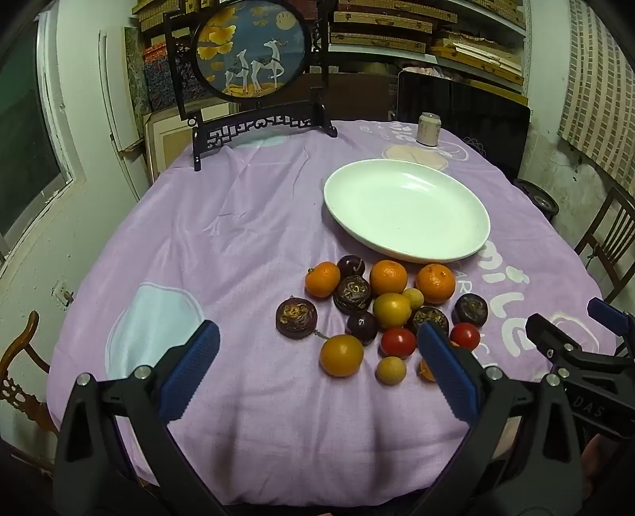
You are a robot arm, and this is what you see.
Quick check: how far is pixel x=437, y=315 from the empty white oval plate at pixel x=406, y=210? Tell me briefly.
That's roughly 192 mm.
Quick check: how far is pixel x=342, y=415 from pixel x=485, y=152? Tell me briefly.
That's roughly 1600 mm.
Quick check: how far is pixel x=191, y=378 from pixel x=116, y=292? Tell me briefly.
That's roughly 286 mm.
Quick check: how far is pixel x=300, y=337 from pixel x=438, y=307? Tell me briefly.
That's roughly 150 mm.
